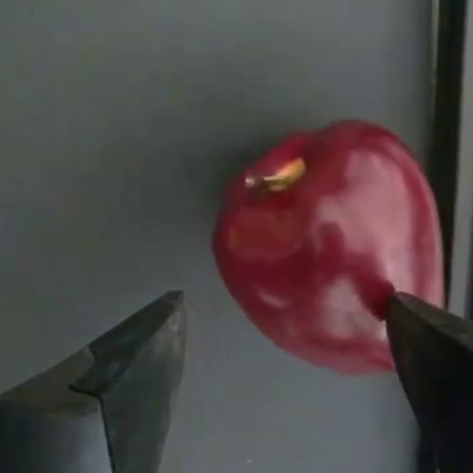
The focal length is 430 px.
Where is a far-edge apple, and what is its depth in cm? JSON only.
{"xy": [331, 243], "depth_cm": 10.6}
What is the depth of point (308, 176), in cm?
11.2
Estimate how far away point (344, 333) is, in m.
0.112
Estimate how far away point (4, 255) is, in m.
0.163
